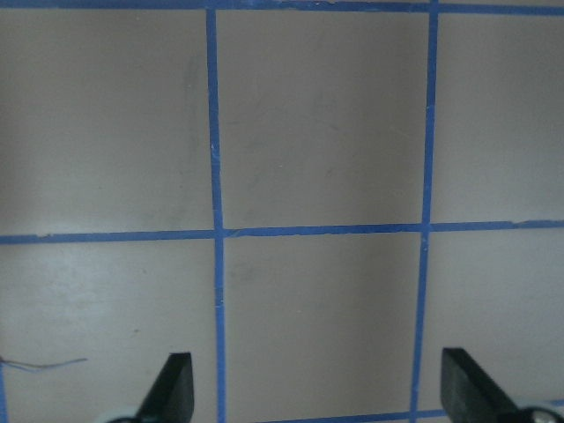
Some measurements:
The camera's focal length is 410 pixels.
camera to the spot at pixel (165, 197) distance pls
~0.441 m

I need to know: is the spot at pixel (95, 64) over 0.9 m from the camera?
No

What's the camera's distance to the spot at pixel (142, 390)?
~0.475 m

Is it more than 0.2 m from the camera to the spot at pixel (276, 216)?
Yes

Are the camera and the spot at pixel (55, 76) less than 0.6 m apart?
Yes

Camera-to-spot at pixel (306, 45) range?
~0.430 m

